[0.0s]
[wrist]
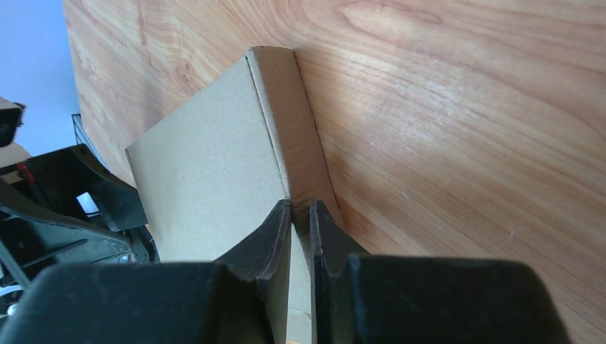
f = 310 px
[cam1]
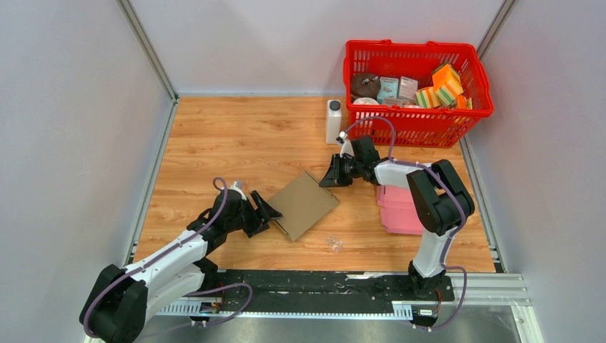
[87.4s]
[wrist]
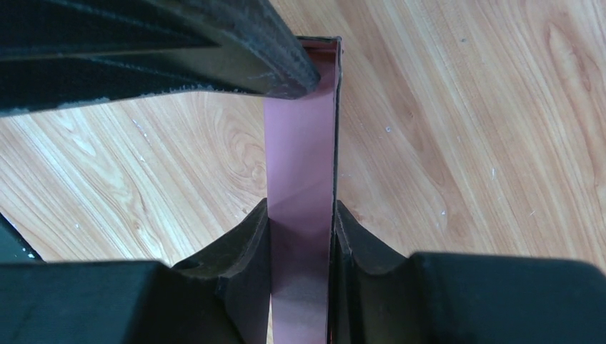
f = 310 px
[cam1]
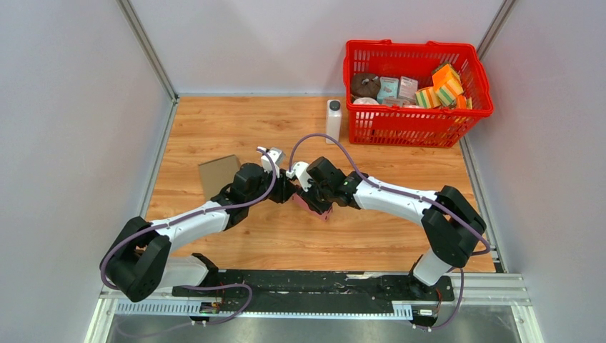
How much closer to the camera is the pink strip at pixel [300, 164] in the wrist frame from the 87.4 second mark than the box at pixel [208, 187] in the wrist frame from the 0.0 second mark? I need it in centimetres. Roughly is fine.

9 centimeters

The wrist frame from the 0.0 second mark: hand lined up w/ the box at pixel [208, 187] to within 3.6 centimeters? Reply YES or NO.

NO

